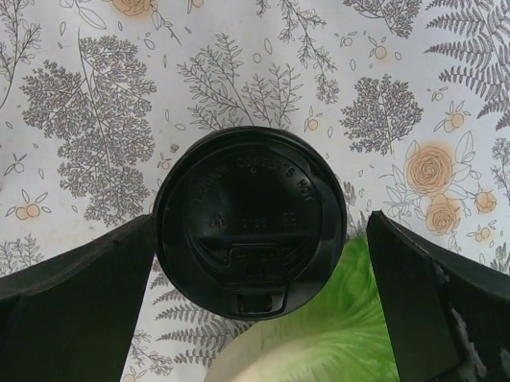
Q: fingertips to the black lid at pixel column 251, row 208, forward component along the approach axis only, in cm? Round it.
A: 1 cm
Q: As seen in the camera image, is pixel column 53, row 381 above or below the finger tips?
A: below
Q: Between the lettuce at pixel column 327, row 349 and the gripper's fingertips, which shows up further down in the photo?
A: the lettuce at pixel column 327, row 349
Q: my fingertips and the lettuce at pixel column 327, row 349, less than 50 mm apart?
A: no
